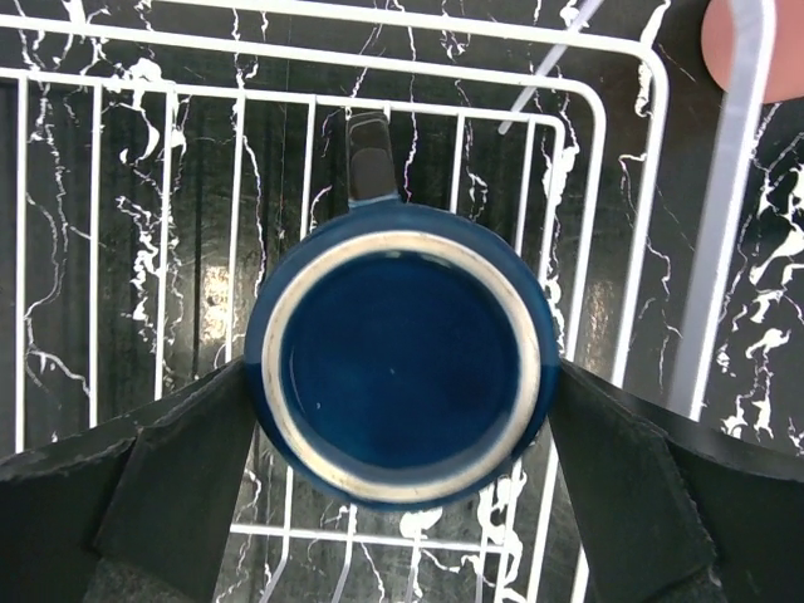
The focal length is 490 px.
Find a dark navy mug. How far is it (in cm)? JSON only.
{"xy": [403, 351], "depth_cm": 12.7}
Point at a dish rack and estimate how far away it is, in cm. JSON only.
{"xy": [755, 21], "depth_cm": 10.9}
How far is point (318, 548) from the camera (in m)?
0.25
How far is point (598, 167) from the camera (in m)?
0.23
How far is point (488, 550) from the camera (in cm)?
25.4
